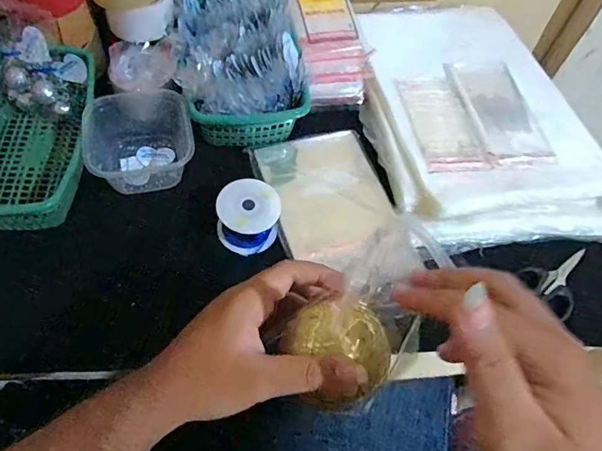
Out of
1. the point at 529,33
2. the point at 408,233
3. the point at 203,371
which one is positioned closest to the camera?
the point at 203,371

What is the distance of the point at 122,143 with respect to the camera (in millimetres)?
555

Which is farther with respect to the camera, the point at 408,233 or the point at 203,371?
the point at 408,233

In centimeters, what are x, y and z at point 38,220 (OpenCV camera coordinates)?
(-28.9, -0.6, 48.4)

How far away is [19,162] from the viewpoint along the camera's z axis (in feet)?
1.744

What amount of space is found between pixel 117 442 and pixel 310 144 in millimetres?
421

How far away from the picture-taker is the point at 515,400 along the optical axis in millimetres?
213

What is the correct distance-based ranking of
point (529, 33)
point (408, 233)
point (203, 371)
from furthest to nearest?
point (529, 33)
point (408, 233)
point (203, 371)

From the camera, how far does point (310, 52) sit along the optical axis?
2.025 feet

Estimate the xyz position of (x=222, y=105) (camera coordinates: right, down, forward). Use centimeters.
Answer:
(-8.9, -13.4, 51.0)

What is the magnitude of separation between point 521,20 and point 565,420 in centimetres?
83.4

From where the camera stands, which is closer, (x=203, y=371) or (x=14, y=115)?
(x=203, y=371)

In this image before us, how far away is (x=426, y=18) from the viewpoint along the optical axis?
0.731m

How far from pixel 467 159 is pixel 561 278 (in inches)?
6.38

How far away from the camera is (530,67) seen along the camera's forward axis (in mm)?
663

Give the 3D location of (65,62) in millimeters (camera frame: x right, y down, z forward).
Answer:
(-275, -191, 513)

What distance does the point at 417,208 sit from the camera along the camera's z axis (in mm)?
537

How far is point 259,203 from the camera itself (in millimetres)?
494

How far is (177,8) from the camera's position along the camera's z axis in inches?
23.49

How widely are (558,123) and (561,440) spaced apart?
0.495 metres

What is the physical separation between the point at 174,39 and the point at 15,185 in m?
0.262

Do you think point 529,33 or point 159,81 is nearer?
point 159,81

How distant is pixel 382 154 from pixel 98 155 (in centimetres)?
33.5
